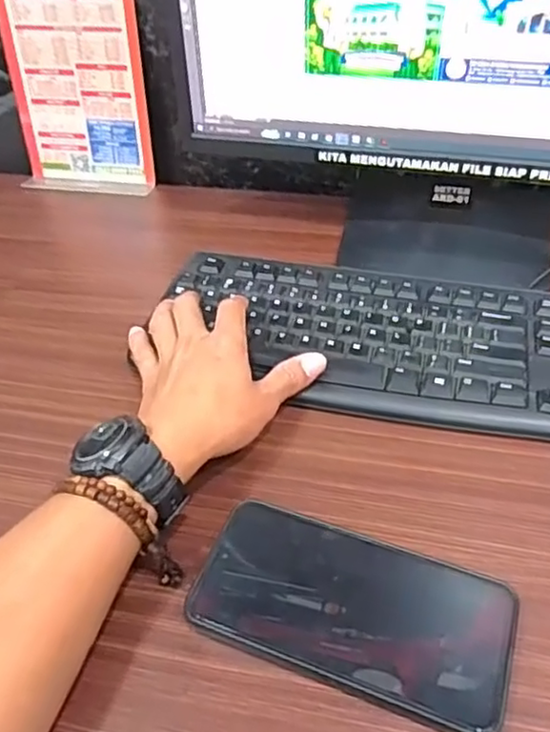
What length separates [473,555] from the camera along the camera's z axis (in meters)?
0.359

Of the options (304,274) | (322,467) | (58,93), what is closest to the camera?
(322,467)

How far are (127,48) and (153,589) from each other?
1.760 feet

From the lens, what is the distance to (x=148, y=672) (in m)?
0.325

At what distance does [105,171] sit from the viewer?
0.719 metres

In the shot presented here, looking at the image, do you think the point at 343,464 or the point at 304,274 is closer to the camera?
the point at 343,464

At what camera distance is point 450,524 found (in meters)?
0.373

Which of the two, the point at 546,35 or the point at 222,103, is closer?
the point at 546,35

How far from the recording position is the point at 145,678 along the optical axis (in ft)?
1.059

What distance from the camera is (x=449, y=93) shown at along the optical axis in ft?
1.655

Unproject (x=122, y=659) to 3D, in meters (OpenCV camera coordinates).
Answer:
(-0.078, 0.151, 0.329)

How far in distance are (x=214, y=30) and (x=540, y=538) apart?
1.504 ft

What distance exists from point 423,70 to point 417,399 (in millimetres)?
267

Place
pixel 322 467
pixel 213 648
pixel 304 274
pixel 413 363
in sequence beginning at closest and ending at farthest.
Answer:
1. pixel 213 648
2. pixel 322 467
3. pixel 413 363
4. pixel 304 274

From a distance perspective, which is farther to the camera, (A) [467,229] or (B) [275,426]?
(A) [467,229]

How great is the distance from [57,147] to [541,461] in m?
0.606

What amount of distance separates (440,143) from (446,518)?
32.0cm

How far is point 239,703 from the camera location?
312 mm

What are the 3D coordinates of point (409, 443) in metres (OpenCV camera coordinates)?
(0.089, 0.051, 0.419)

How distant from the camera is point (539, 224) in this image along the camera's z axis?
608 mm

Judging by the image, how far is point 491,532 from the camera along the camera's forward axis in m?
0.368

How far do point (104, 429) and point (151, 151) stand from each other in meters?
0.441

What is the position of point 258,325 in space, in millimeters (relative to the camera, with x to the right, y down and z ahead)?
(-12, -31, 489)
